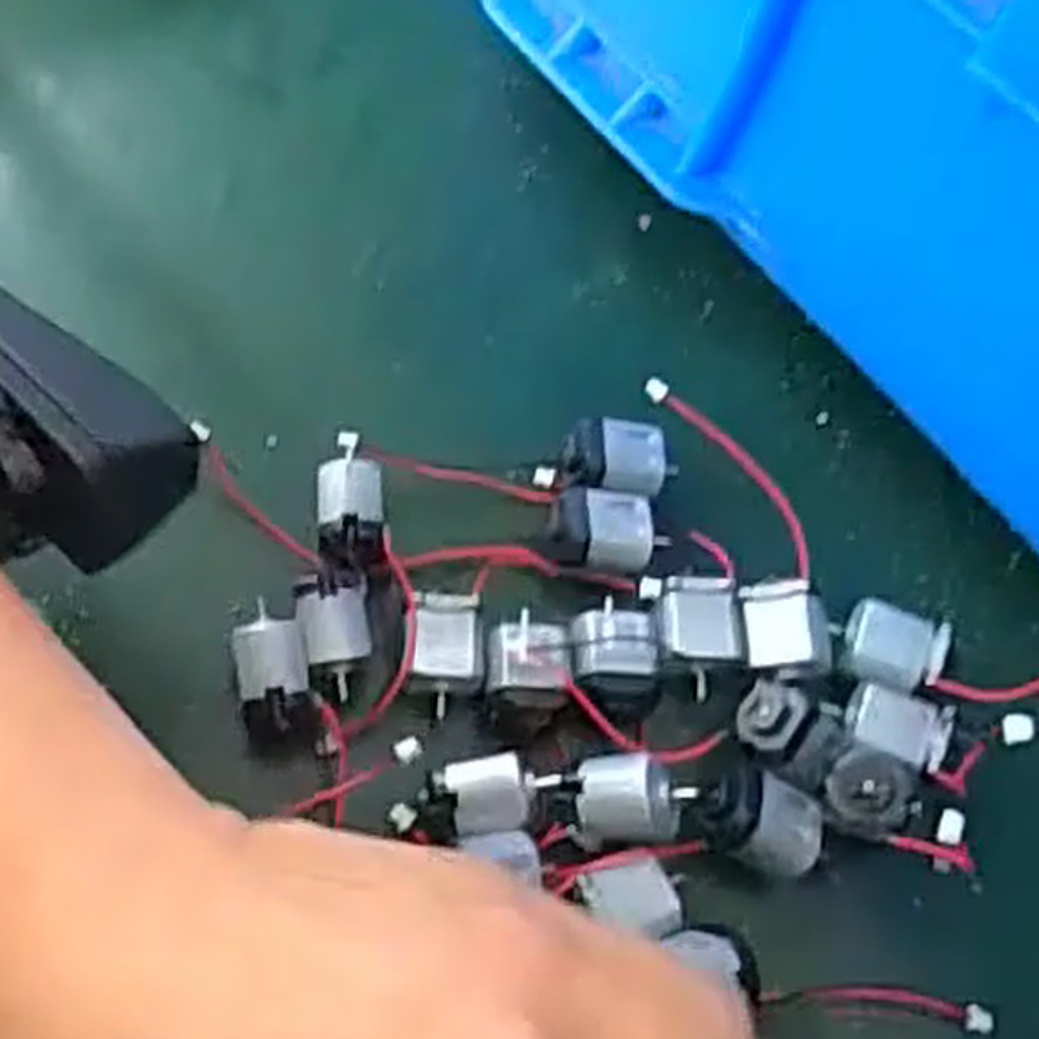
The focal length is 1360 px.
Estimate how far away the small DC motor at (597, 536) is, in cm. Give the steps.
Edge pixels: (549, 531), (656, 531)
Actual size ≈ 2.6 cm
Size in pixels = 656 - 549 = 107 px
Depth = focal length * actual size / size in pixels = 1360 * 2.6 / 107 = 33.0 cm
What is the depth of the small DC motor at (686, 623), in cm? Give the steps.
Edge pixels: (653, 621), (741, 621)
Actual size ≈ 2.0 cm
Size in pixels = 741 - 653 = 88 px
Depth = focal length * actual size / size in pixels = 1360 * 2.0 / 88 = 30.9 cm
